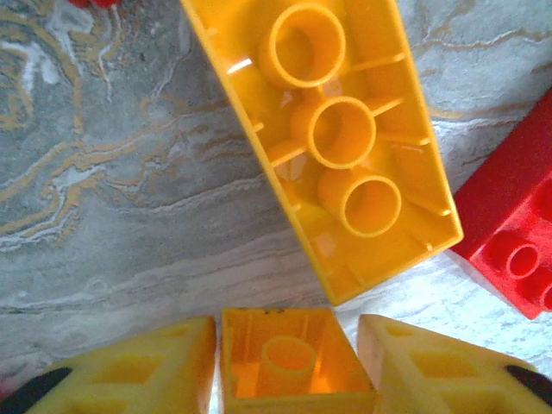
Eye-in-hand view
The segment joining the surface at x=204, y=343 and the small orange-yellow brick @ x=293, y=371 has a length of 2.1 cm.
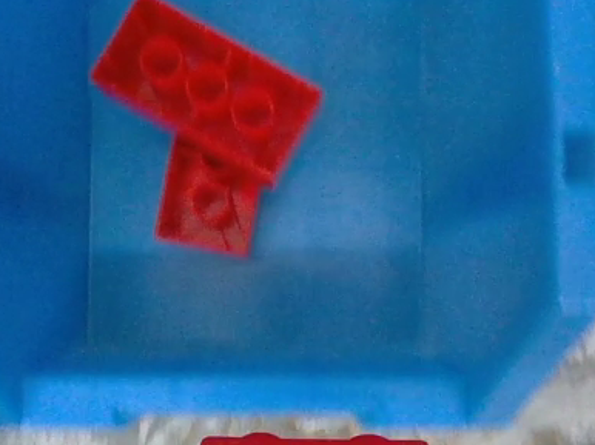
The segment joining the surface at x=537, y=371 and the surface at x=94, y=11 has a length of 19.8 cm.
